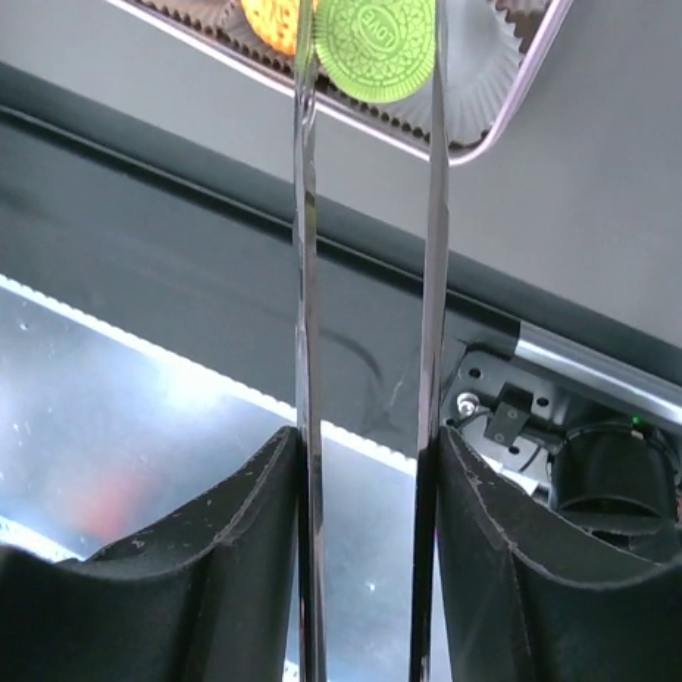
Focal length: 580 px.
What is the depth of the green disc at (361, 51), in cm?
15.8
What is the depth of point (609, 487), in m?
0.27
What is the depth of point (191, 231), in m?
0.34
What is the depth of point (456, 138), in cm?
23.1
